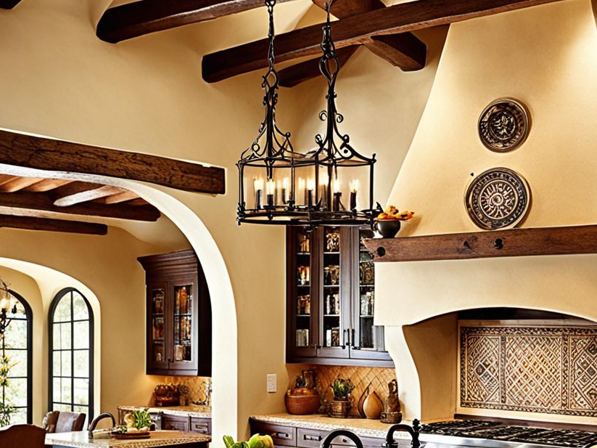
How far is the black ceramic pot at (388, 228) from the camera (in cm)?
673.8
